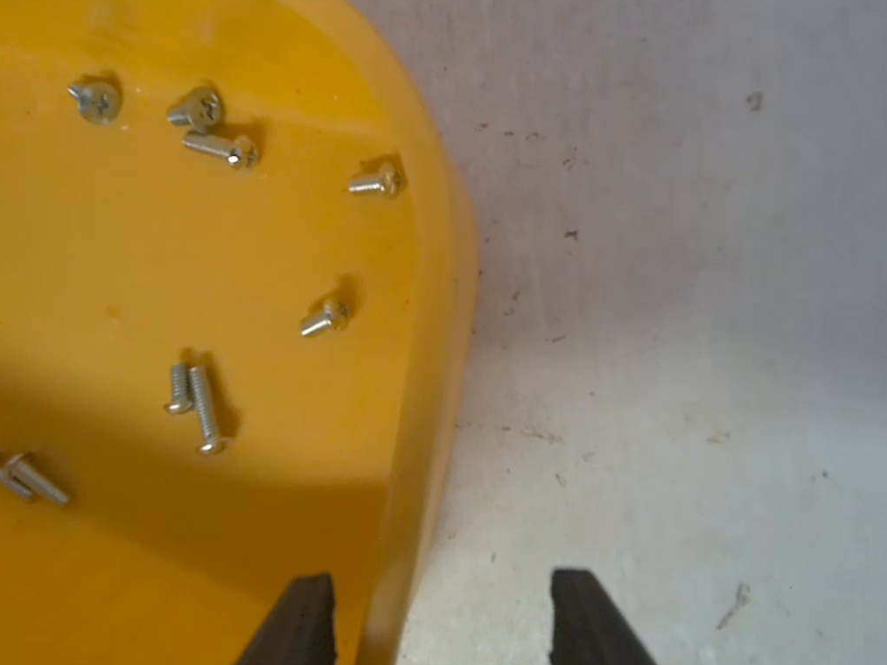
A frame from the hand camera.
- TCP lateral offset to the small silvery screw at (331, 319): left: 2.9 cm
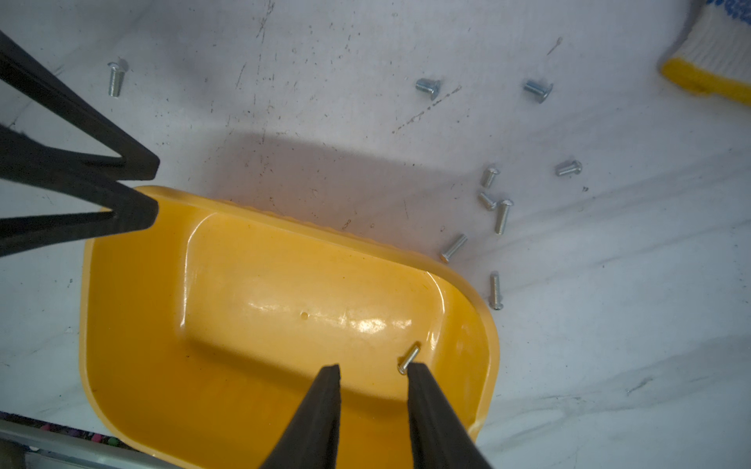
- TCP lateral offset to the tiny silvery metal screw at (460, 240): right: 6.4 cm
